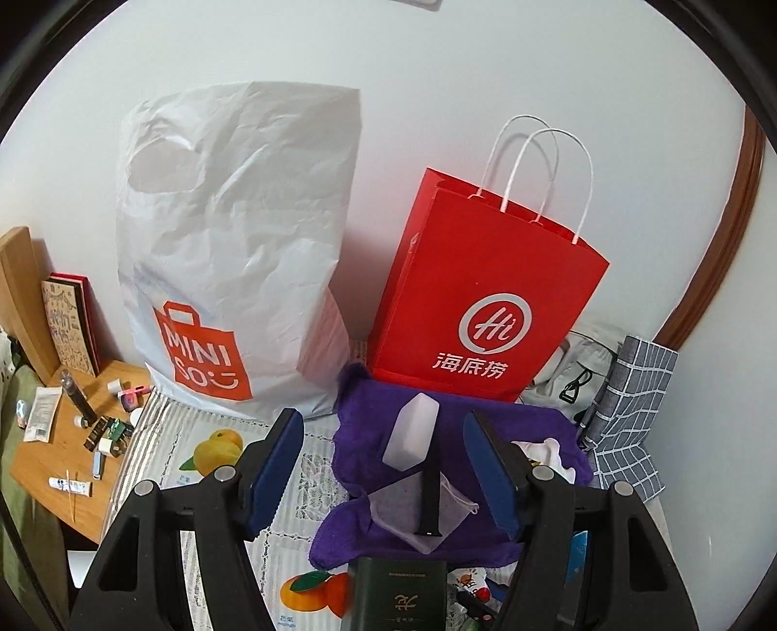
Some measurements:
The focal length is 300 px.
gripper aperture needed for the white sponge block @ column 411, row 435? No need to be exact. To grasp the white sponge block @ column 411, row 435, the gripper must open about 4 centimeters.
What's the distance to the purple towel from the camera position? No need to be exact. The estimated depth of the purple towel from the camera is 34 centimeters.
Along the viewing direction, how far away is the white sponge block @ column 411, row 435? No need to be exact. As far as I can tell, the white sponge block @ column 411, row 435 is 30 centimeters from the camera.
